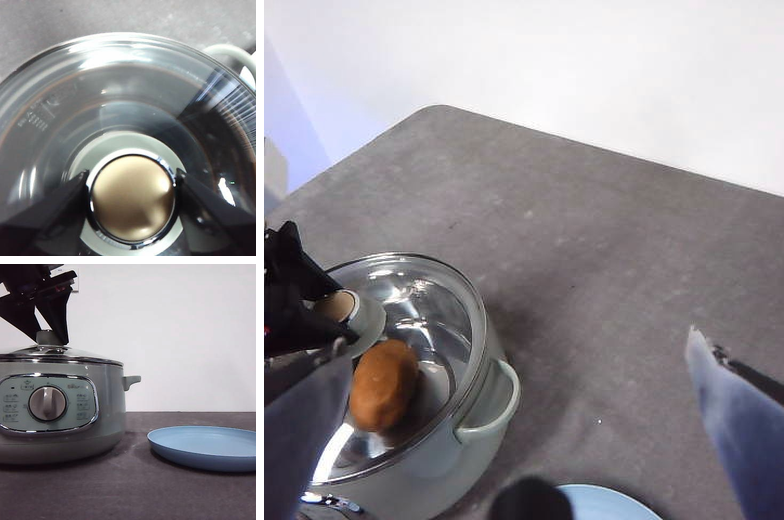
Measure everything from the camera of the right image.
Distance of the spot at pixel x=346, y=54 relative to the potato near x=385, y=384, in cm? ~90.8 centimeters
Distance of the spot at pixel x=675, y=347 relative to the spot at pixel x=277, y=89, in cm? ~117.2 centimeters
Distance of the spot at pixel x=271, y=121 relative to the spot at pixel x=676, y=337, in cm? ~116.5 centimeters
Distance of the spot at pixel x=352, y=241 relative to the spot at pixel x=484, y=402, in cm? ~43.7 centimeters
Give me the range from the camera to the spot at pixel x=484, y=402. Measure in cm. ~41.7 centimeters
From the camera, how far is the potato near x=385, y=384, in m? ~0.451 meters
